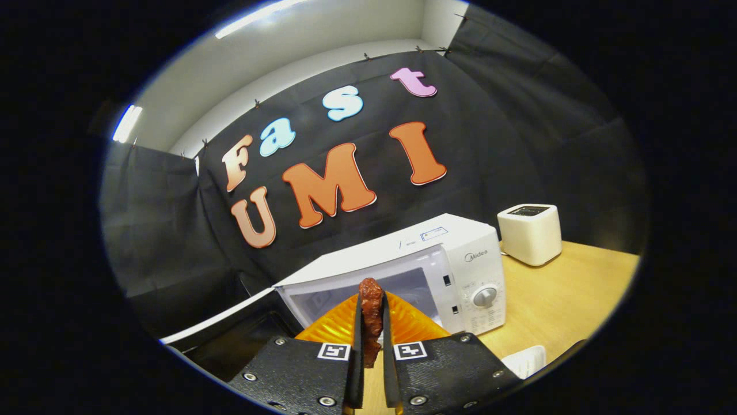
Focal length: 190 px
Question: Check whether the distance from the camera to the spot at x=470, y=153 is below 50 centimetres.
Answer: no

Question: Between the spot at x=323, y=319 and the spot at x=438, y=88, which is further from where the shot was taken?
Answer: the spot at x=438, y=88

Question: Work out how far the spot at x=323, y=189 is from the spot at x=445, y=253.
Answer: 59.4 centimetres

